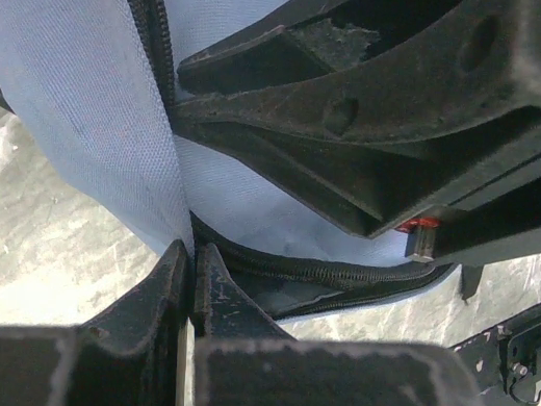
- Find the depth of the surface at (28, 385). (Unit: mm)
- 30 millimeters.
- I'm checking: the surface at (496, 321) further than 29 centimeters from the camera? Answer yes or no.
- Yes.
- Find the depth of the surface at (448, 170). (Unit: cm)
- 9.1 centimeters.
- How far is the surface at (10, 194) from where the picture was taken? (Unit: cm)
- 23.3 centimeters.
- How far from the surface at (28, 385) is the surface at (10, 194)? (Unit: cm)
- 24.0 centimeters.
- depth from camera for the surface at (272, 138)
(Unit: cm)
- 13.2 centimeters.
